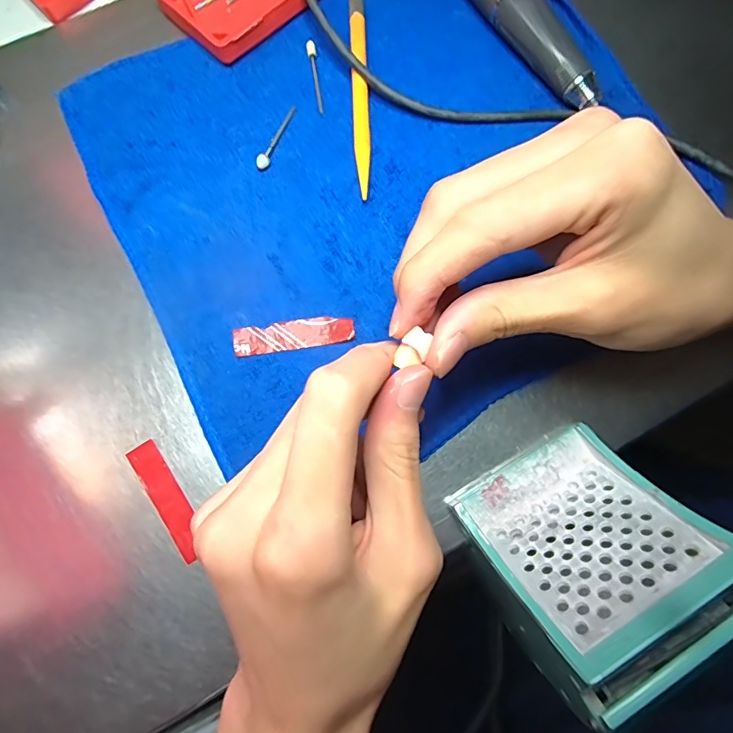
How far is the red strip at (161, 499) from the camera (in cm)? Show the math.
Opposite edges: (135, 448), (196, 559)
Actual size ≈ 5.9 cm
Size in the image = √((196 − 135)² + (559 − 448)²) = 127 px
Focal length ≈ 490 px
Distance = focal length × actual size ÷ size in the image = 490 × 5.9 ÷ 127 = 22.8 cm
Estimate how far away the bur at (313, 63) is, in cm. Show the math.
Opposite edges: (309, 39), (323, 113)
Actual size ≈ 4.2 cm
Size in the image = √((323 − 309)² + (113 − 39)²) = 75 px
Distance = focal length × actual size ÷ size in the image = 490 × 4.2 ÷ 75 = 27.4 cm
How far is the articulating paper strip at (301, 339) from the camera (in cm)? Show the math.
Opposite edges: (233, 344), (354, 326)
Actual size ≈ 6.0 cm
Size in the image = √((354 − 233)² + (344 − 326)²) = 122 px
Distance = focal length × actual size ÷ size in the image = 490 × 6.0 ÷ 122 = 24.1 cm
